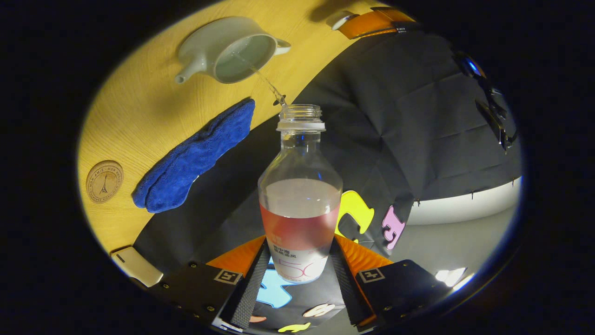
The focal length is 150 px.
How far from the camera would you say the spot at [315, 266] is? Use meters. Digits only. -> 0.10
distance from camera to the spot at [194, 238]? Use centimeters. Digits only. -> 33
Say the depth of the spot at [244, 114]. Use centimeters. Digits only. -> 28
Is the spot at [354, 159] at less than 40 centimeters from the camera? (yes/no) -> No.
